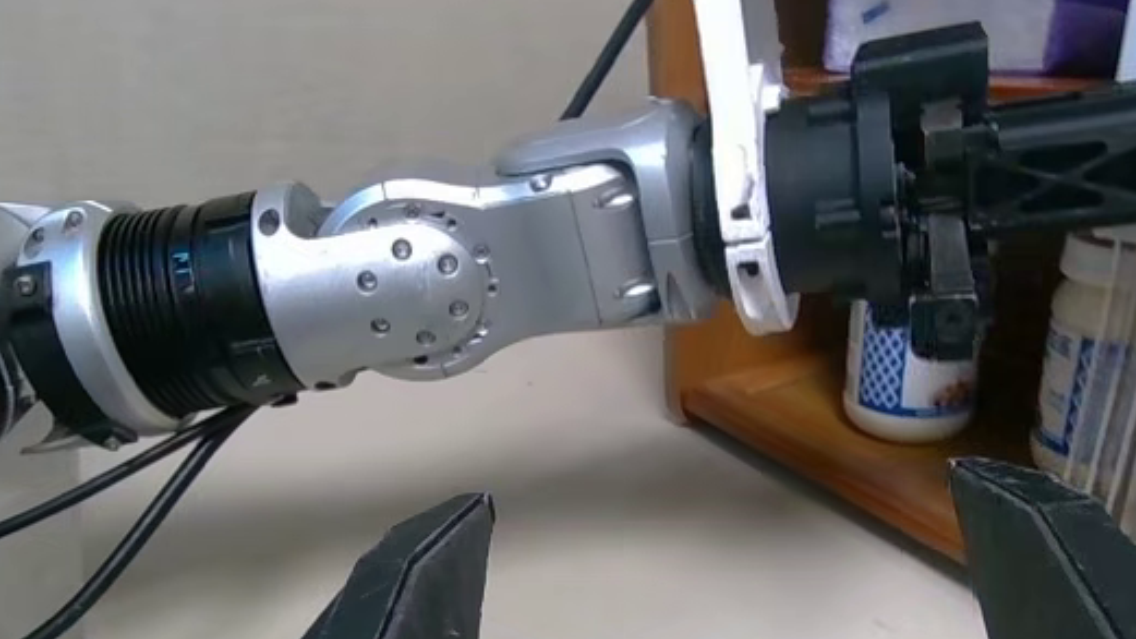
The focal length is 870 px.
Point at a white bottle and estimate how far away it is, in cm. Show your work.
Location: (908, 400)
Endpoints: (848, 368), (976, 380)
Size in the image = √((976 - 848)² + (380 - 368)²) = 129 px
Physical size ≈ 5.0 cm
Depth = focal length × physical size / size in the image = 870 × 5.0 / 129 = 33.7 cm
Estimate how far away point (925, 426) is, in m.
0.347
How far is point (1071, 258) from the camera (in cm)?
22.3
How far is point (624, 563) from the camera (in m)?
0.303
